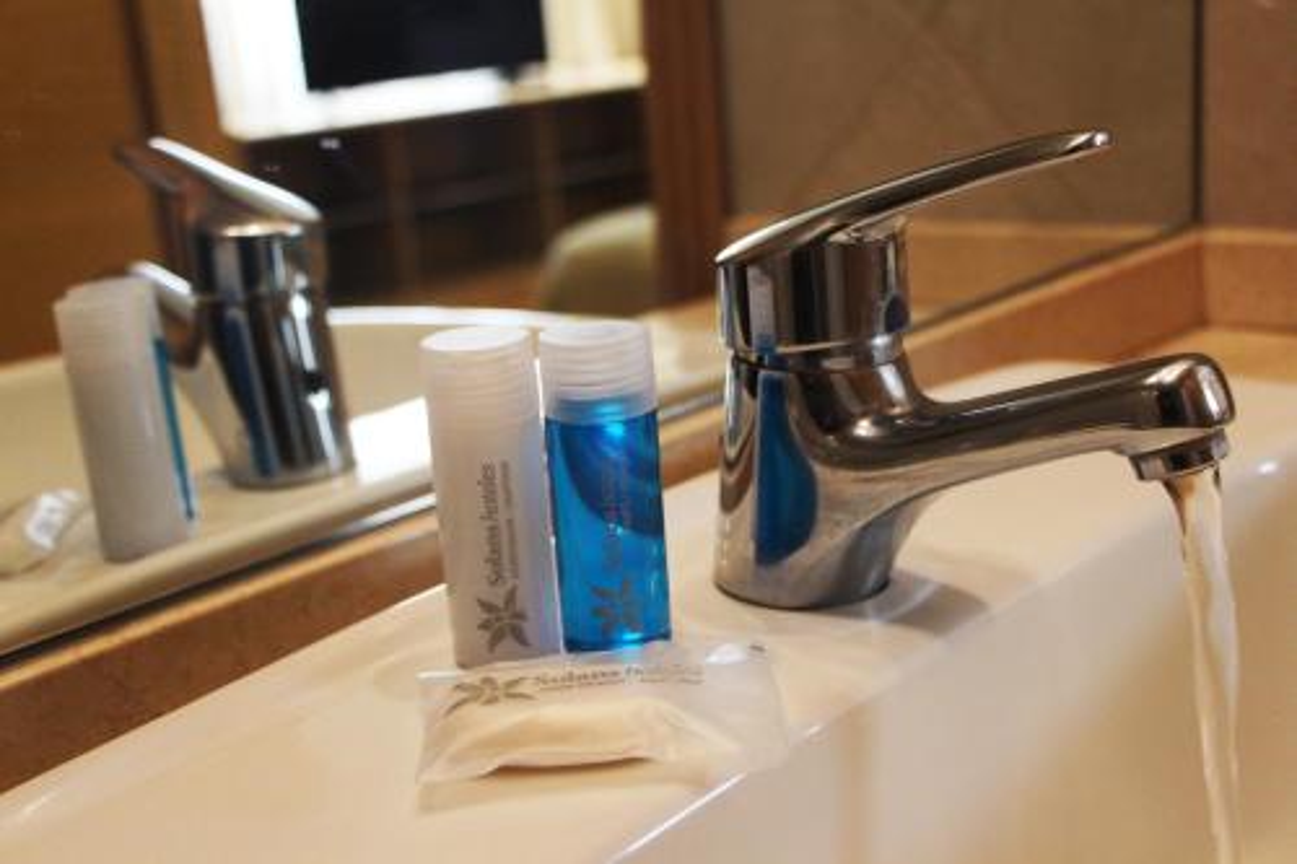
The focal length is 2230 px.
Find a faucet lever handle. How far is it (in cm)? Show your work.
Pixel: (852, 260)
Edges: (722, 333), (1095, 131)
Span in the image = sqrt((1095 - 722)^2 + (333 - 131)^2) = 424 px
Physical span: about 10.8 cm
Distance from the camera = focal length * physical span / span in the image = 2230 * 10.8 / 424 = 56.8 cm
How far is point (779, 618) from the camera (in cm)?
60.6
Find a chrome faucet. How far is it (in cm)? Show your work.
Pixel: (867, 398)
Edges: (727, 429), (1210, 361)
Span in the image = sqrt((1210 - 727)^2 + (429 - 361)^2) = 488 px
Physical span: about 12.5 cm
Distance from the camera = focal length * physical span / span in the image = 2230 * 12.5 / 488 = 57.1 cm
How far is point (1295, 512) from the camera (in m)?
0.701
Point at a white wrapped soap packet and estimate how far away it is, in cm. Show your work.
Pixel: (605, 712)
Edges: (424, 722), (782, 704)
Span in the image = sqrt((782 - 424)^2 + (722 - 704)^2) = 358 px
Physical span: about 8.8 cm
Distance from the camera = focal length * physical span / span in the image = 2230 * 8.8 / 358 = 54.8 cm
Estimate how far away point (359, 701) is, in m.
0.578
